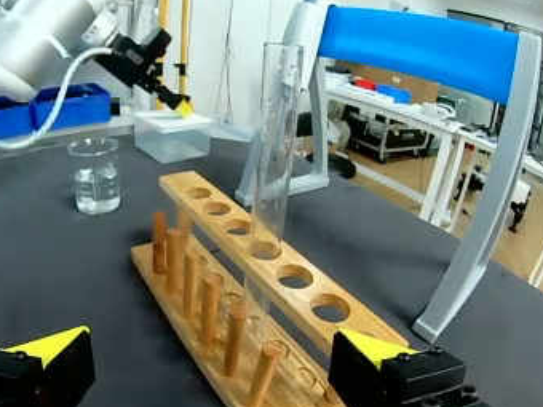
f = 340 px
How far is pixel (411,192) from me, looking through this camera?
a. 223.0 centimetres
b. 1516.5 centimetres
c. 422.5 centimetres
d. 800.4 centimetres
a. 223.0 centimetres
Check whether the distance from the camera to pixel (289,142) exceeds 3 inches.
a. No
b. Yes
b. Yes
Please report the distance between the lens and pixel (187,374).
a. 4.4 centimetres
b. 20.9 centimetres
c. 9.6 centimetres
b. 20.9 centimetres
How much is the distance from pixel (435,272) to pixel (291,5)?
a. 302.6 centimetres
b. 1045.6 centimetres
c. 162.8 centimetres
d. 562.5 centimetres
a. 302.6 centimetres
